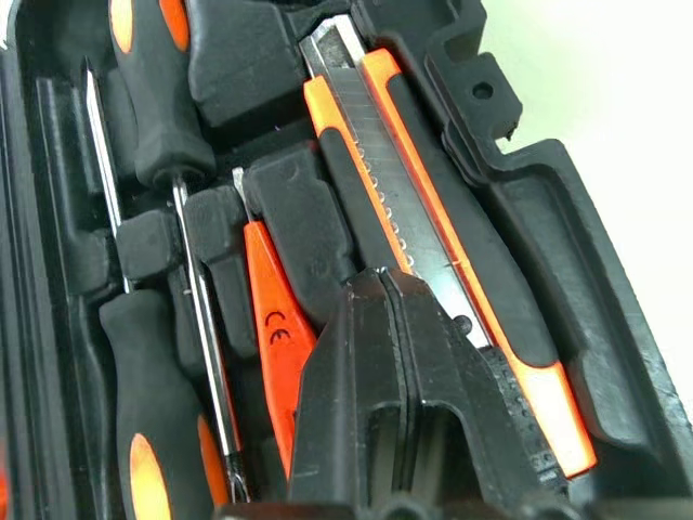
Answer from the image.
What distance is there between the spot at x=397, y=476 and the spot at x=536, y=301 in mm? 60
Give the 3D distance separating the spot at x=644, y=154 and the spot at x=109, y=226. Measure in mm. 164
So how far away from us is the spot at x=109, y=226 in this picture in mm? 142
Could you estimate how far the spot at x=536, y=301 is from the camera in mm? 102
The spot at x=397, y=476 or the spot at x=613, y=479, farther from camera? spot at x=613, y=479
